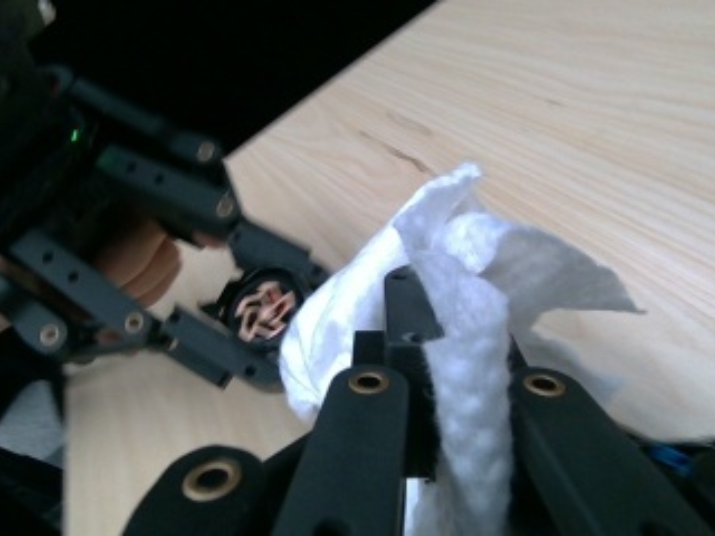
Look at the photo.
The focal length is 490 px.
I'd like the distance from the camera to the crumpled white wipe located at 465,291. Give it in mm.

81

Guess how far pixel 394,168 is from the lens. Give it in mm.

309

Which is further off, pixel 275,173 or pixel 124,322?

pixel 275,173

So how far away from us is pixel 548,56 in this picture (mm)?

311

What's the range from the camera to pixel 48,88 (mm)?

151

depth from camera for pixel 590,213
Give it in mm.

216

